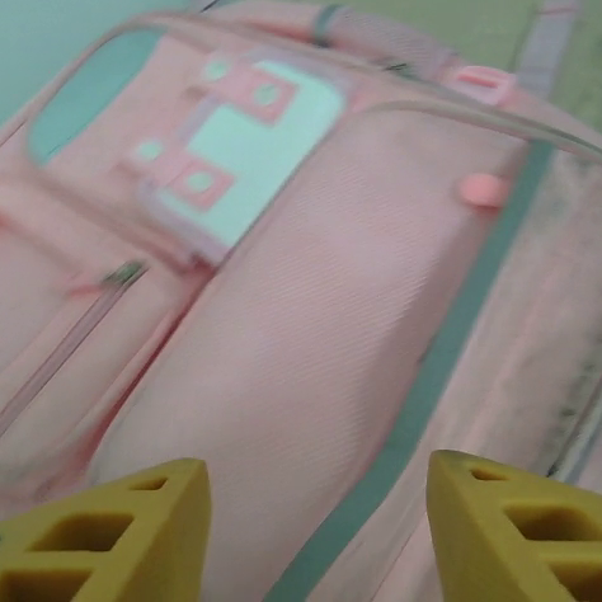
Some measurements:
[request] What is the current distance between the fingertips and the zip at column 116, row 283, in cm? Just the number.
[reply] 17.4
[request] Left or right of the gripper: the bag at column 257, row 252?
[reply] left
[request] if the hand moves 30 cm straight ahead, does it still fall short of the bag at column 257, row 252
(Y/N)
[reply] N
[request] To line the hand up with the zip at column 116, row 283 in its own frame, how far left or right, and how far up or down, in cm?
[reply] left: 9.4, then down: 2.7
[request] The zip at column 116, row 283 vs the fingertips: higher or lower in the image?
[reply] higher
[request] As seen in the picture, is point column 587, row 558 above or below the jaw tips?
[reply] below
